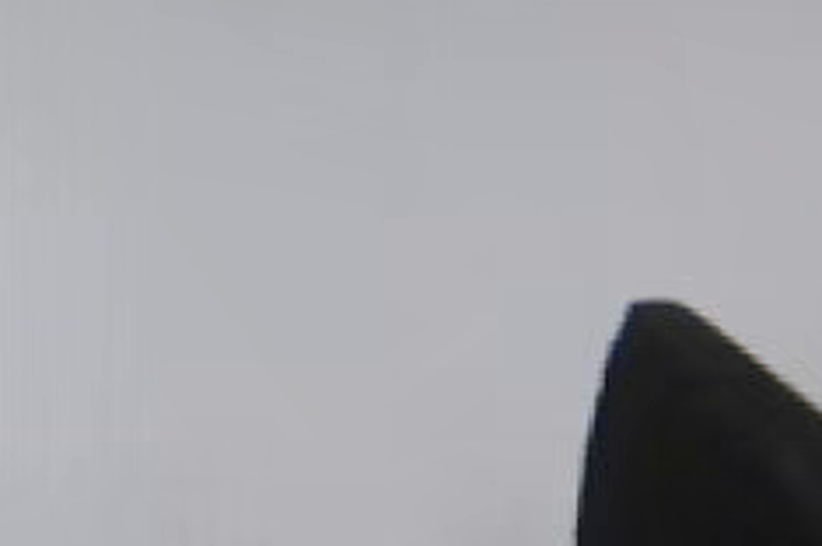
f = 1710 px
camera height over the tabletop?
The camera is at 362mm.
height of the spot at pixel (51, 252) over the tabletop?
It's 0mm up.
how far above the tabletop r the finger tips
I'd estimate 239mm.
